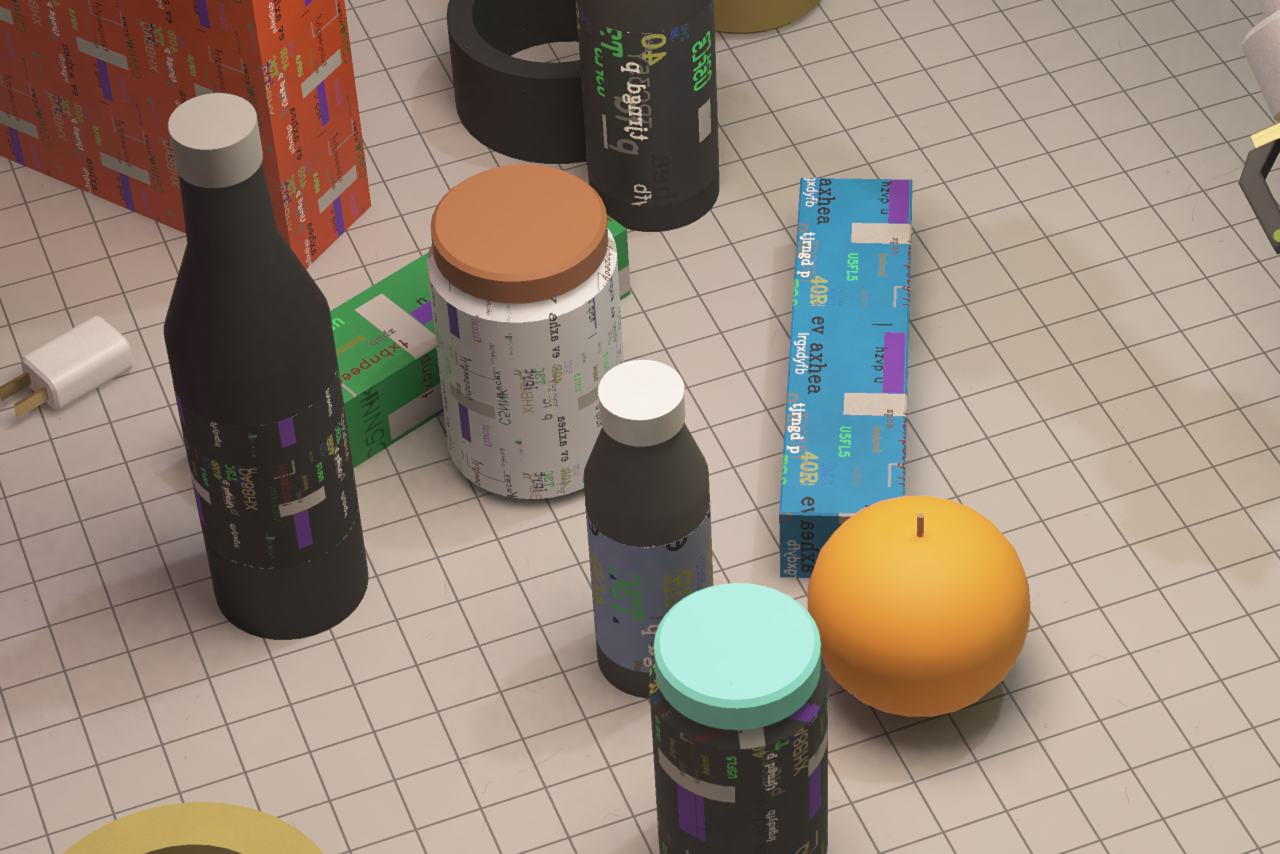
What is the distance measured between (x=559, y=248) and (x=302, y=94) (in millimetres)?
181

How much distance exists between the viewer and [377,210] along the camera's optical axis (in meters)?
1.428

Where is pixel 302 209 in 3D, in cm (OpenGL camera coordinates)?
(-14.2, 9.2, -138.1)

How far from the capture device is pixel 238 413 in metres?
1.166

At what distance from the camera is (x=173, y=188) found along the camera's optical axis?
55.30 inches

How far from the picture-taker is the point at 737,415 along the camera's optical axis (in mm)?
1328

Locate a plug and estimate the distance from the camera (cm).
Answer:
[70, 366], 134.0 cm

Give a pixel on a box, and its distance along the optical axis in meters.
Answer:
[845, 360], 1.296 meters

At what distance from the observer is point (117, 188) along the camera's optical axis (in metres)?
1.428

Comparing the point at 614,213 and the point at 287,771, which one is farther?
the point at 614,213

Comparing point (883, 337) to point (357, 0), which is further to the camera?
point (357, 0)

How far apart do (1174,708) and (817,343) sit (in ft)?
0.685

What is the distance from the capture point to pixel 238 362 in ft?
3.779

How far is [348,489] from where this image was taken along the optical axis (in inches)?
48.21

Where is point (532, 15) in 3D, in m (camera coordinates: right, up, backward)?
(-0.049, 0.187, -1.493)

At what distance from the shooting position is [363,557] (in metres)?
1.259

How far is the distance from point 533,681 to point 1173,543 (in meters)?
0.254

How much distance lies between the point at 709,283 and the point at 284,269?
0.282m

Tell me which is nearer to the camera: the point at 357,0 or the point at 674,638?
the point at 674,638
